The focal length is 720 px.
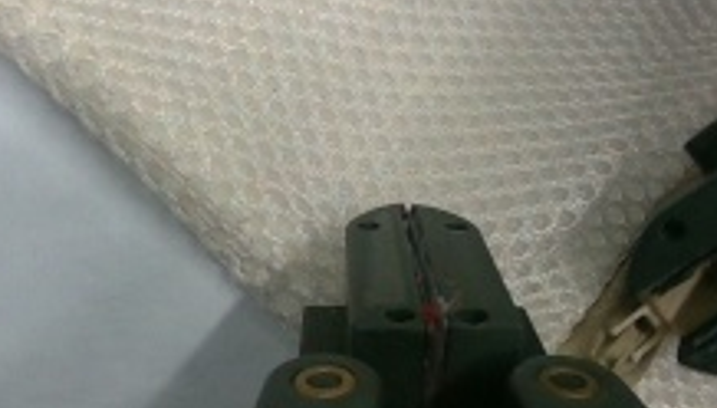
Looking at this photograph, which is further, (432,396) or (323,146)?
(323,146)

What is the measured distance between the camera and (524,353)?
0.243 feet

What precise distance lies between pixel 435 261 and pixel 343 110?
3.9cm

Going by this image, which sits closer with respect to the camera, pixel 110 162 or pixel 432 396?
pixel 432 396

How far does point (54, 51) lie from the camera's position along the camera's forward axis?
11.0 cm

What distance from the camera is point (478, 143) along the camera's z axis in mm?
112

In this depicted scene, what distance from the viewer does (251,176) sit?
113 mm

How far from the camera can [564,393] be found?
0.07m

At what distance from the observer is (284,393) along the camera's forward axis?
6.4 centimetres

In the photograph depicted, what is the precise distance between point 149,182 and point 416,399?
2.27 inches

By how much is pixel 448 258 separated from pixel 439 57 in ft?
0.17

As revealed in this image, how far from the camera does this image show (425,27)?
0.13 metres

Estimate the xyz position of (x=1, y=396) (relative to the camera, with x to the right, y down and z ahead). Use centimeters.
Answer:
(-4.9, 2.7, 9.5)

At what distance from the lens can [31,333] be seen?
3.91 inches

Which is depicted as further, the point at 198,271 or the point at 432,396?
the point at 198,271

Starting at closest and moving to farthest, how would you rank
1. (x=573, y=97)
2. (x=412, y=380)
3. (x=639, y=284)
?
(x=412, y=380) < (x=639, y=284) < (x=573, y=97)

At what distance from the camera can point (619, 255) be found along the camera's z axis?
106mm

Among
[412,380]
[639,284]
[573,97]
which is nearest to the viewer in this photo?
[412,380]

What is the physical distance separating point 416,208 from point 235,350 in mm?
34

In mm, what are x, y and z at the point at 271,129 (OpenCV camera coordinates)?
(-14, -12, 117)

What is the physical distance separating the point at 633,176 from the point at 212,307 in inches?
2.67

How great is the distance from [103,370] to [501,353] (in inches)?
2.30

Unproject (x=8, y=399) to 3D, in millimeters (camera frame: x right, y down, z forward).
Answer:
(-48, 27, 95)
